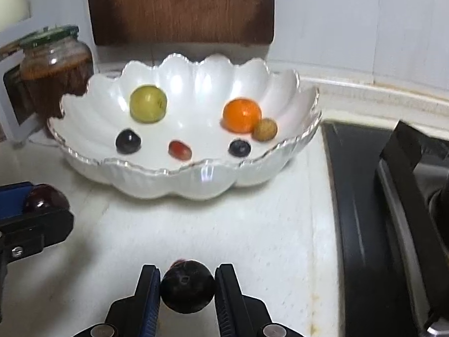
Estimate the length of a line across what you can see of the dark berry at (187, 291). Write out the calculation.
Physical size ≈ 2.2 cm
Opposite edges: (187, 260), (187, 313)
Apparent size = 313 - 260 = 53 px
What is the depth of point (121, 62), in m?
0.469
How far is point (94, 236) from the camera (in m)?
0.256
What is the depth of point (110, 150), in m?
0.337
